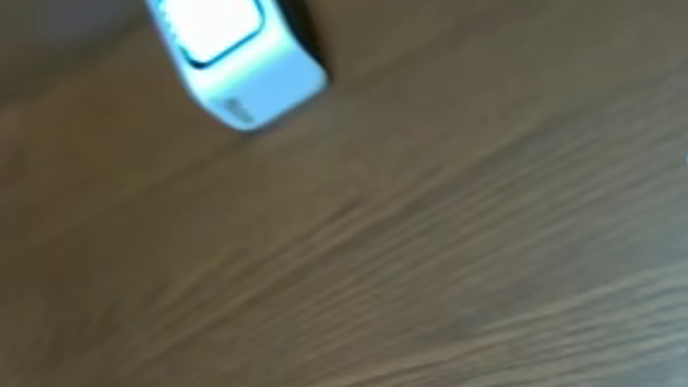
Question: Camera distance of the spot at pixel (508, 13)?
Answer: ~0.540 m

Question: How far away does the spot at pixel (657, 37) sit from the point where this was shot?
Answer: ~0.473 m

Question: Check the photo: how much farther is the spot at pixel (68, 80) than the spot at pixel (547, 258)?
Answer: ~0.322 m

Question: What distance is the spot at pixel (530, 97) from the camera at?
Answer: ~0.511 m

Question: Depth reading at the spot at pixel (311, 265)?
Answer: ~0.567 m

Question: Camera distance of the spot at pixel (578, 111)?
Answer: ~0.488 m

